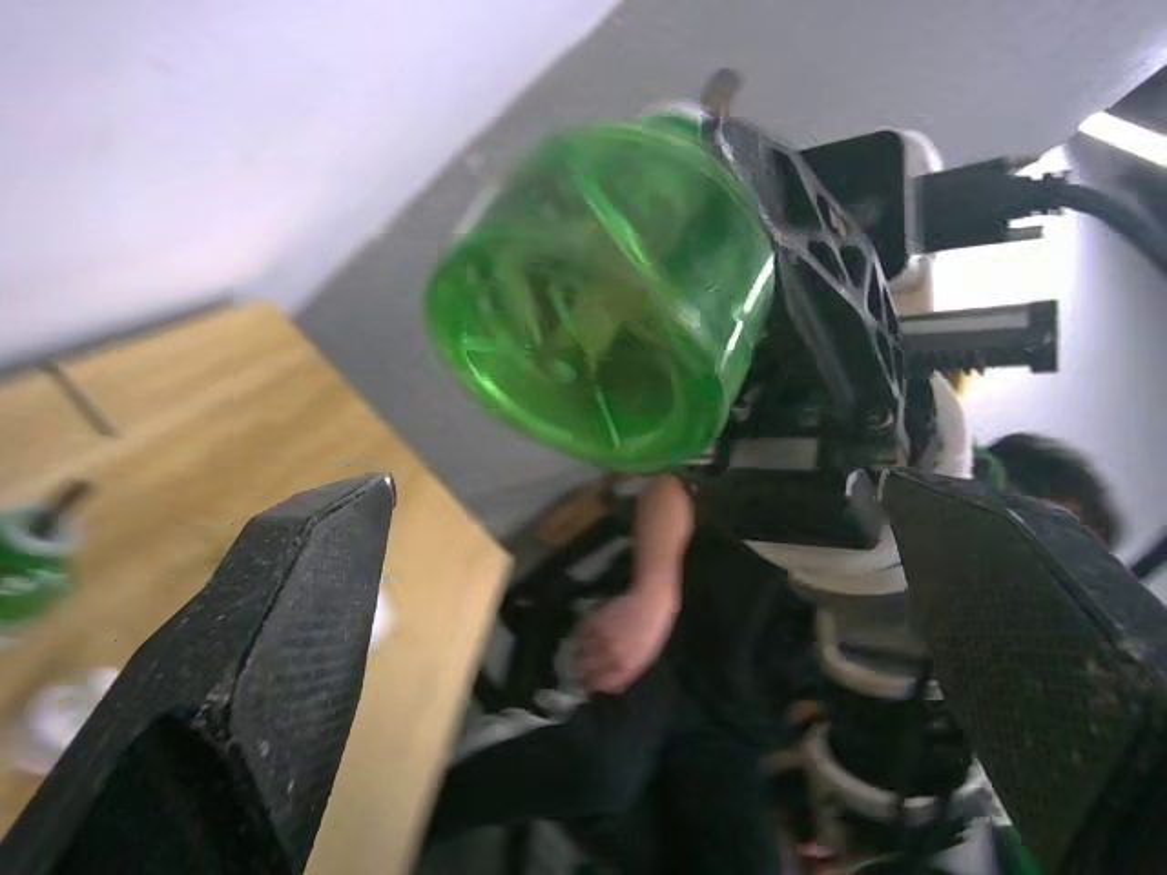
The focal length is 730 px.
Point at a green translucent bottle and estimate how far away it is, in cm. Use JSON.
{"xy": [597, 308], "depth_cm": 8.9}
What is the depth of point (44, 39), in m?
0.19
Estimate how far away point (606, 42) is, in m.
0.63
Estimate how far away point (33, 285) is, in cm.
29.1
